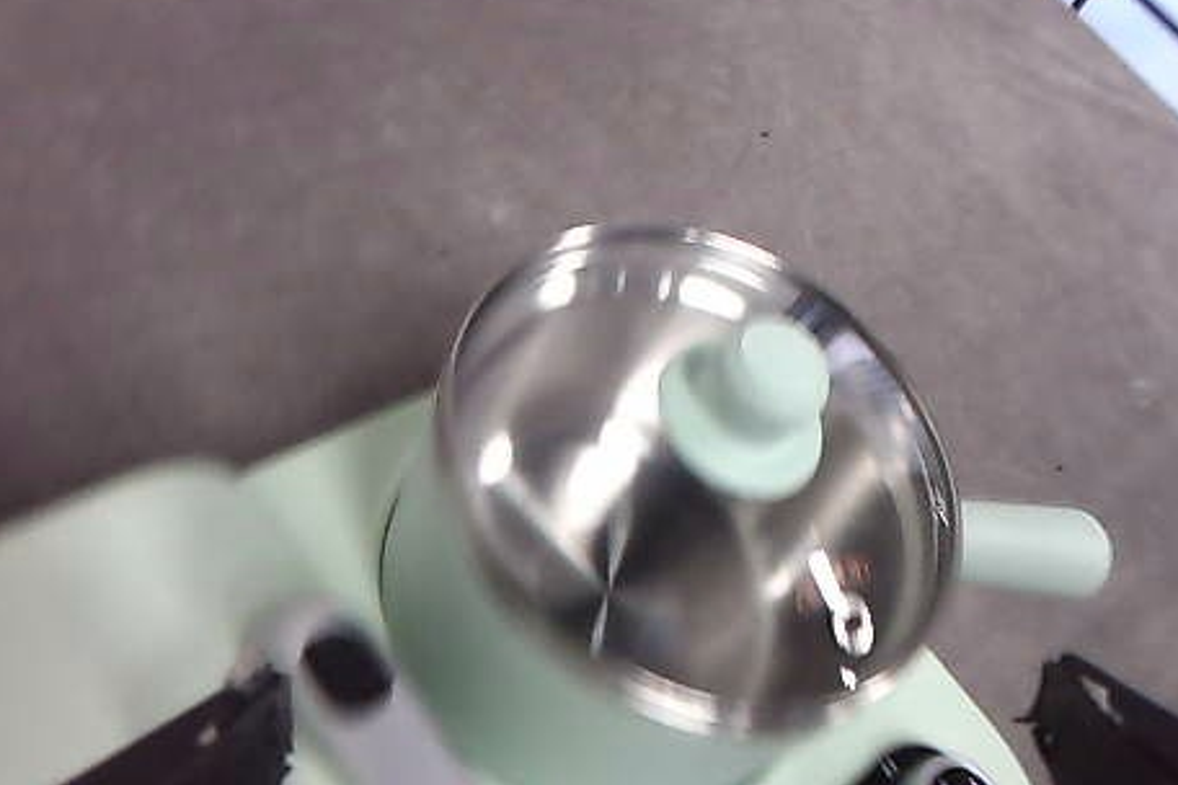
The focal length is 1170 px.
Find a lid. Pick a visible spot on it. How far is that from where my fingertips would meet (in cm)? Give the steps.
Where the fingertips would meet: pixel (677, 698), depth ≈ 12.3 cm
Lid: pixel (701, 473), depth ≈ 30.9 cm
Forward = object depth − fingertip depth = 30.9 − 12.3 = 18.6 cm
Right of the fingertips ≈ 0.8 cm
Down from the fingertips ≈ -1.5 cm
Straight-line distance = √(forward² + right² + down²) = √(18.6² + 0.8² + (-1.5)²) = 18.7 cm
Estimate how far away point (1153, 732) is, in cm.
10.0
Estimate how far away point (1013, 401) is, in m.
0.619
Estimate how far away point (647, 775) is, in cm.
31.9
